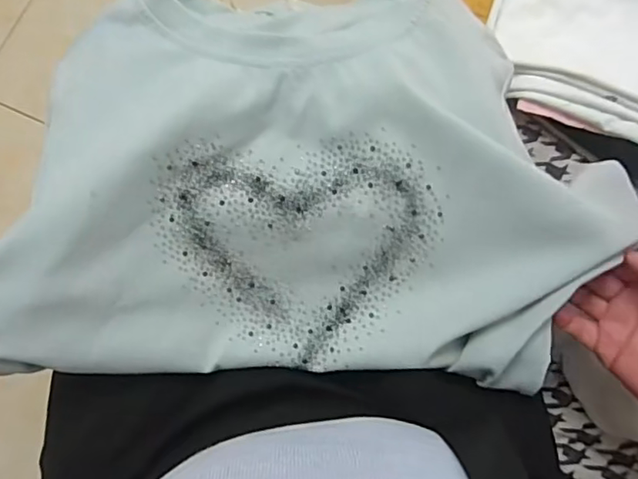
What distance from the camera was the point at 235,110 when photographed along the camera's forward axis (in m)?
0.336

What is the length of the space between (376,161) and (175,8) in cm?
16.9

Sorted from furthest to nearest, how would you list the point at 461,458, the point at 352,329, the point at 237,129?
the point at 352,329 → the point at 237,129 → the point at 461,458

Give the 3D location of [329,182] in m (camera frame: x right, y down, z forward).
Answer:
(0.006, -0.037, 0.354)

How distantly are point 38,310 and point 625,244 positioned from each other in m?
0.354

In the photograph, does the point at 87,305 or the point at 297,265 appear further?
the point at 297,265

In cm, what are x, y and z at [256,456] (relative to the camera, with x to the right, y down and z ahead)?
(-3.4, 11.2, 29.5)

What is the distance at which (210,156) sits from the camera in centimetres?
34.4

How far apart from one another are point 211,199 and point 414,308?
0.490 feet

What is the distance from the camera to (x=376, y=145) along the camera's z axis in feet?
1.147

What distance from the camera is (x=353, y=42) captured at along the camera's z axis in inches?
13.87

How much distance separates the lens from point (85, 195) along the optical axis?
1.026 feet

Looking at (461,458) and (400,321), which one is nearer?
(461,458)

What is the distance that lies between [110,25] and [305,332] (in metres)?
0.255

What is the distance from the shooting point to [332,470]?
0.285 m

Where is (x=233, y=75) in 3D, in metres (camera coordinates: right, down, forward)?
(-0.055, -0.103, 0.340)

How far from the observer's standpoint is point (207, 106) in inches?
13.15

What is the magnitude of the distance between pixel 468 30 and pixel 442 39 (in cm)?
3.5

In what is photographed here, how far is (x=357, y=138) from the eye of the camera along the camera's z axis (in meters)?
0.351

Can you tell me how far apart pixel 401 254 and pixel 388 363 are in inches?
2.73

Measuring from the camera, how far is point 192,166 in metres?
0.342

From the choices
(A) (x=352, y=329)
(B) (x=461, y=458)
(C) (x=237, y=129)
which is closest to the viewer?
(B) (x=461, y=458)

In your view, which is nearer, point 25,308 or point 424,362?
point 25,308
